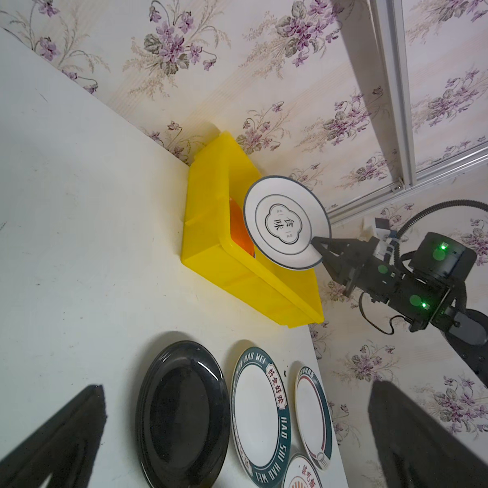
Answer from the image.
[request] which way sideways does the white thin-rimmed plate near (284, 214) need to go in the picture to line up with the gripper?
[A] left [B] right
[reply] A
[request] Should the gripper move down or up in the image if it needs to close in on the lettered plate near (260, 402)?
[A] up [B] down
[reply] B
[request] If the lettered plate near (260, 402) moves to the left, does it get farther from the gripper?
[A] No [B] Yes
[reply] A
[request] which way does the lettered plate near (260, 402) move in the image to get to the white thin-rimmed plate near (284, 214), up or down?
[A] down [B] up
[reply] B
